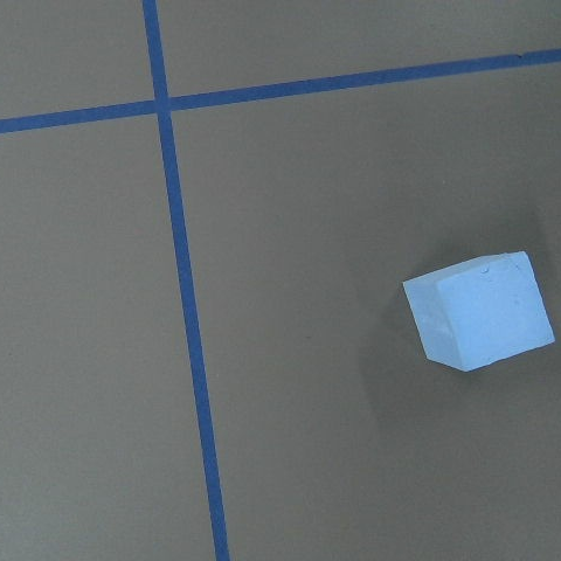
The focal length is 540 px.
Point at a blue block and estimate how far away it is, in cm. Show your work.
Position in the image: (478, 309)
Opposite edges: (418, 332), (539, 291)
Size in the image = √((539 − 418)² + (332 − 291)²) = 128 px
Physical size ≈ 8.1 cm
Depth = focal length × physical size ÷ size in the image = 540 × 8.1 ÷ 128 = 34.2 cm
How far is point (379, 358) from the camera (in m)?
0.397
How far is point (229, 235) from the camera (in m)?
0.397
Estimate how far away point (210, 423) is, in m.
0.395
